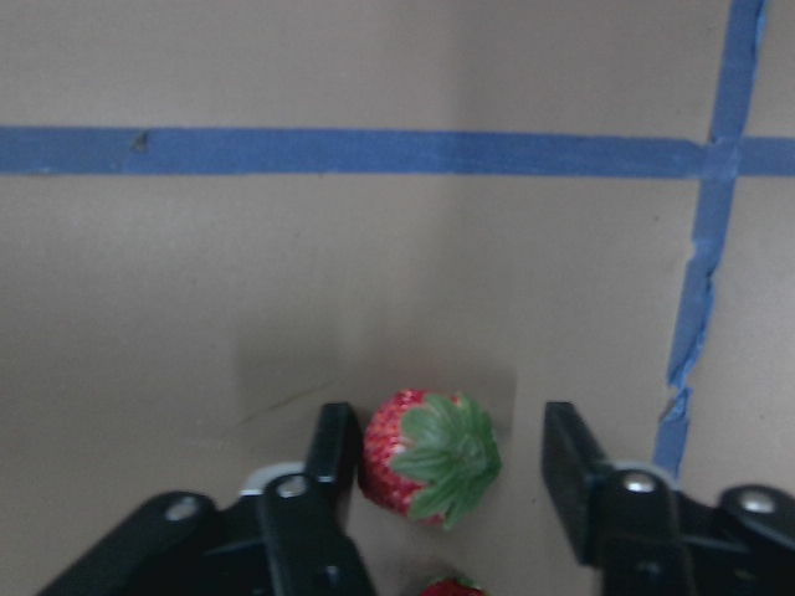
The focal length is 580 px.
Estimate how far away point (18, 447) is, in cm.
13.9
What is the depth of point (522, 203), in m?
0.142
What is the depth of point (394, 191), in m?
0.136
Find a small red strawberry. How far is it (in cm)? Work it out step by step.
Location: (431, 456)
Edge pixels: (364, 435), (498, 473)
Apparent span = √((498 − 364)² + (473 − 435)²) = 139 px
Physical span ≈ 3.2 cm
Depth = focal length × physical span ÷ apparent span = 580 × 3.2 ÷ 139 = 13.4 cm
